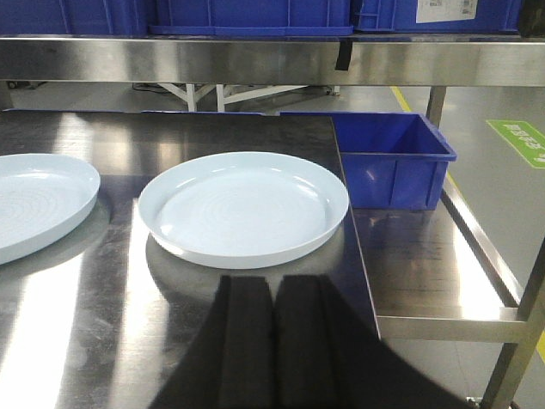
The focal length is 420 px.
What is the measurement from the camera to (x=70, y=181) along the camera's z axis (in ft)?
1.435

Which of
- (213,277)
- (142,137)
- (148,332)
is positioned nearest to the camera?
(148,332)

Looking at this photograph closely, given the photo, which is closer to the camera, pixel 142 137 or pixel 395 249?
pixel 142 137

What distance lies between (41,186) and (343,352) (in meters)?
0.429

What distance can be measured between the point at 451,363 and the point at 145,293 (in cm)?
111.1

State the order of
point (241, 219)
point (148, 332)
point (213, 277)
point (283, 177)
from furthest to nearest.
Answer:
1. point (283, 177)
2. point (241, 219)
3. point (213, 277)
4. point (148, 332)

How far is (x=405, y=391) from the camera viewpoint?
7.1cm

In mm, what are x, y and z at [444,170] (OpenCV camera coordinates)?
(450, -89, 1114)

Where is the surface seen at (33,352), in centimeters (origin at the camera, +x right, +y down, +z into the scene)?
(-14.1, 8.7, 25.6)

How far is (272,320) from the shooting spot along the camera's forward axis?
0.310 feet

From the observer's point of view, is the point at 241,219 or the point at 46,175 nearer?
the point at 241,219

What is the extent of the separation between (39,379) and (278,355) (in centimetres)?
21.3

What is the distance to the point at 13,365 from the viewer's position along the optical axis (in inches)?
9.77

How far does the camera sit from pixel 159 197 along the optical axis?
0.393 metres

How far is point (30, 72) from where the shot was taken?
0.607 meters

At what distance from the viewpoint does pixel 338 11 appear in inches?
28.28

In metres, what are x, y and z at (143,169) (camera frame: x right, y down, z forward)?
(-0.141, -0.038, 0.468)

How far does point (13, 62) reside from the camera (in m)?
0.601

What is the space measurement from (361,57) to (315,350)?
0.544m

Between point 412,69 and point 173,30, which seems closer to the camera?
point 412,69

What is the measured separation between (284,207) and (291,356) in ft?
1.010

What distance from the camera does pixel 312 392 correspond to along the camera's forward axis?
7.5cm

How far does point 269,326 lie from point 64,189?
1.292ft
